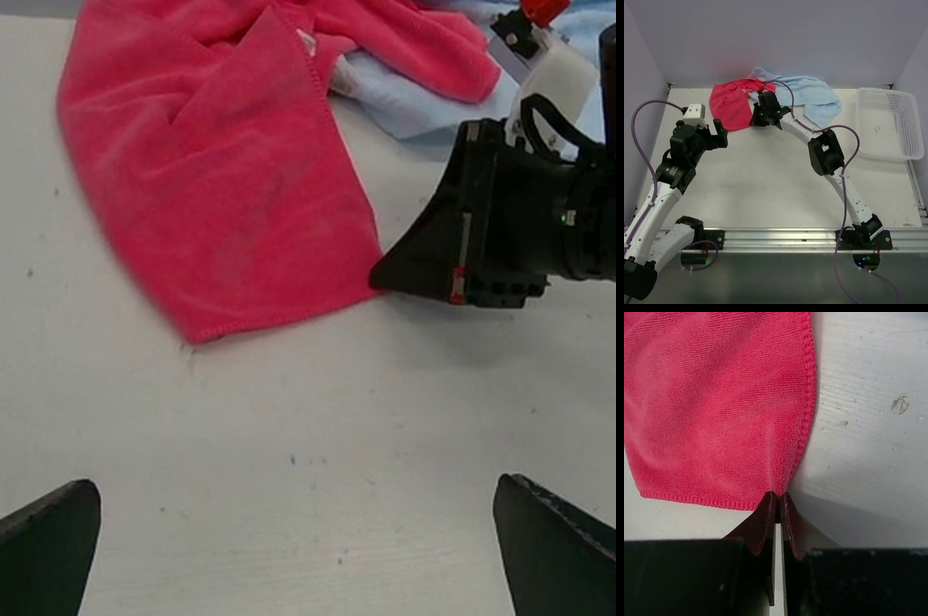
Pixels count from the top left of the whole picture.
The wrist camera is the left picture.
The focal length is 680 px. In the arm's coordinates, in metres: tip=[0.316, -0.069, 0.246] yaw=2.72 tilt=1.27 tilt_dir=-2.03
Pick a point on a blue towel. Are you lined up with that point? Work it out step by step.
Blue towel: pixel (403, 89)
Where the gripper would land if lowered straight down: (252, 602)
Gap right in the picture ≈ 0.093 m
Gap up in the picture ≈ 0.366 m
Picture right, in the arm's axes = (cos(yaw), sin(yaw)) = (cos(2.72), sin(2.72)) = (-0.912, 0.409)
Picture up, in the arm's axes = (-sin(yaw), cos(yaw)) = (-0.409, -0.912)
Move = gap right * picture right + gap up * picture up = 0.093 * (-0.912, 0.409) + 0.366 * (-0.409, -0.912) = (-0.235, -0.296) m
Goal = tip + move = (0.316, -0.069) + (-0.235, -0.296) = (0.081, -0.365) m
Distance to move = sqrt((-0.235)^2 + (-0.296)^2) = 0.378 m
Lined up (within 0.02 m)? 0.378 >= 0.02, so no
